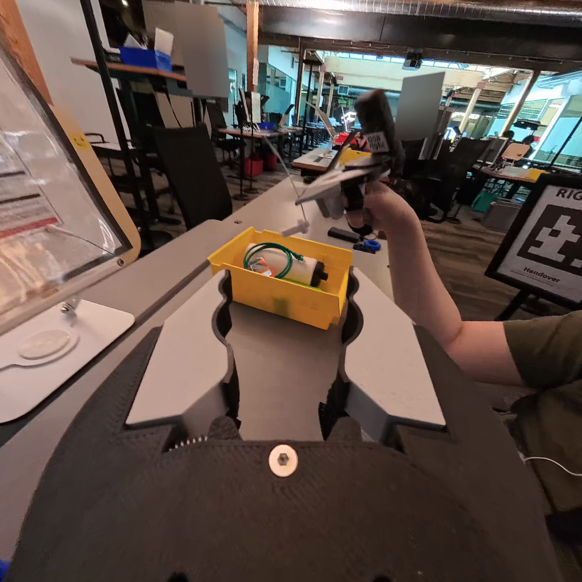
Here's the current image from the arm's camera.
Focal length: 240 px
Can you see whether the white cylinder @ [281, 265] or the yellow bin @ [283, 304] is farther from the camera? The white cylinder
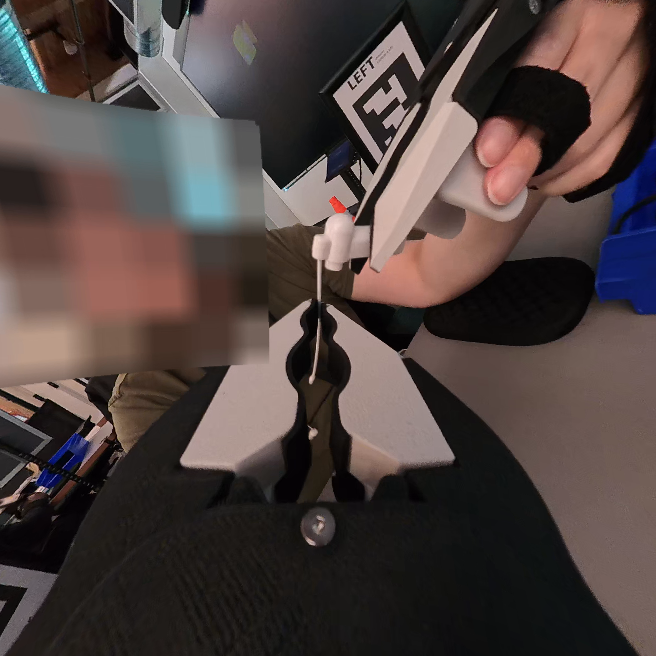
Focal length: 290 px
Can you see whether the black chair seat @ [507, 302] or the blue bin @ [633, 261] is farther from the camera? The black chair seat
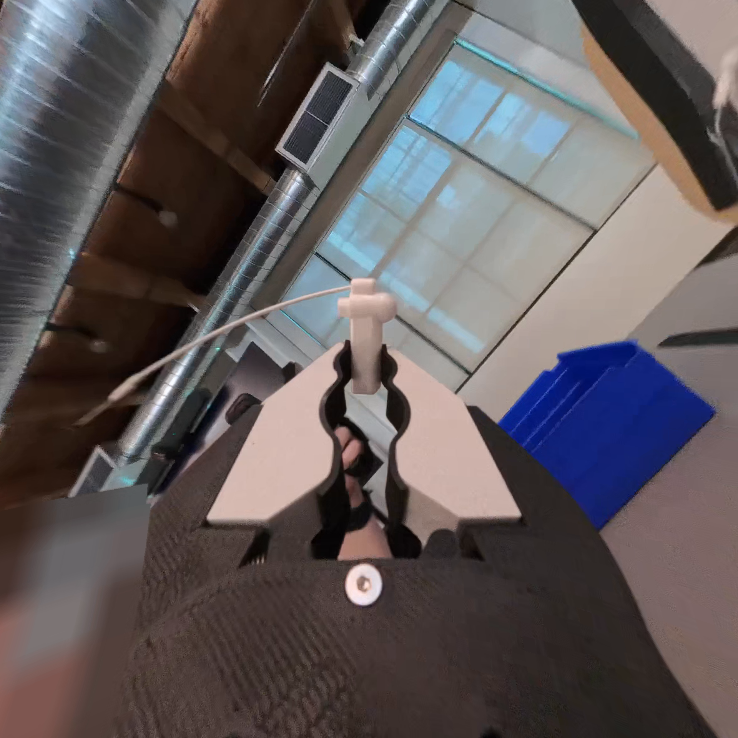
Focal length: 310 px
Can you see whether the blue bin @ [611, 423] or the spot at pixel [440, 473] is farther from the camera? The blue bin @ [611, 423]
